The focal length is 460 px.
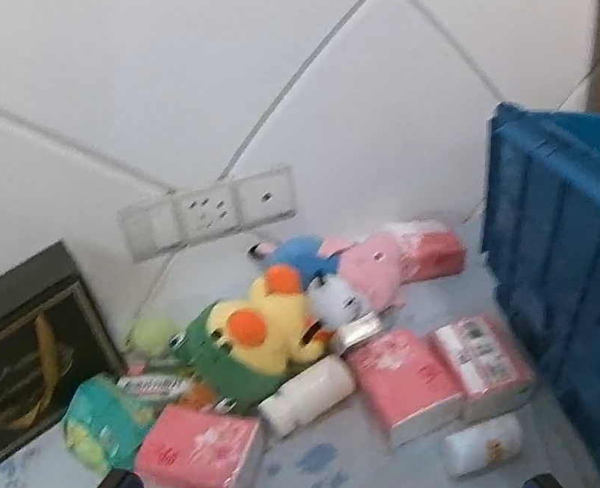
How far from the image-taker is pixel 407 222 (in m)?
0.77

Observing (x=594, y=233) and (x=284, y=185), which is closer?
(x=594, y=233)

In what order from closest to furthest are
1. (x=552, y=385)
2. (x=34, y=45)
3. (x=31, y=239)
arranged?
1. (x=552, y=385)
2. (x=34, y=45)
3. (x=31, y=239)

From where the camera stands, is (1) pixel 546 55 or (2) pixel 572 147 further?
(1) pixel 546 55

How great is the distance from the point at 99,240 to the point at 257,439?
1.194 ft

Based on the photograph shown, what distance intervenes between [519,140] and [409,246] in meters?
0.29

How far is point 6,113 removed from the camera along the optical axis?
0.49m

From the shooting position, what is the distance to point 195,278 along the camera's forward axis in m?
0.69

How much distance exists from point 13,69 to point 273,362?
19.31 inches

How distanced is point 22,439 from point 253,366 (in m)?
0.34

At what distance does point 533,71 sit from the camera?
70.0cm

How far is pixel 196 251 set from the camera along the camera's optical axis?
67.4 cm

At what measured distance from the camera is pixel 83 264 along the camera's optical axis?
61.9cm

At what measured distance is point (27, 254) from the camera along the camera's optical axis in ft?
1.90

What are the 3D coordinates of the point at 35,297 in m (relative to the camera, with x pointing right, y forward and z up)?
(-0.301, 0.460, -0.045)

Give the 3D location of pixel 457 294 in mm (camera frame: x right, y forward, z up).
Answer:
(231, 648, -70)

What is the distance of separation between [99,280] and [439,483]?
53.4cm

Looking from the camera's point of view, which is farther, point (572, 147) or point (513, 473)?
point (513, 473)

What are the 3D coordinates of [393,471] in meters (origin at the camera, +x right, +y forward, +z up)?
(0.097, 0.425, -0.232)

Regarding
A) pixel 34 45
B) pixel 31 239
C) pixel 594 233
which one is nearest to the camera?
pixel 594 233

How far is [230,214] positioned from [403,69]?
330 mm

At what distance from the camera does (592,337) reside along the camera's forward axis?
32.6 centimetres

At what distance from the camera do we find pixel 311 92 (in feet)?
2.02
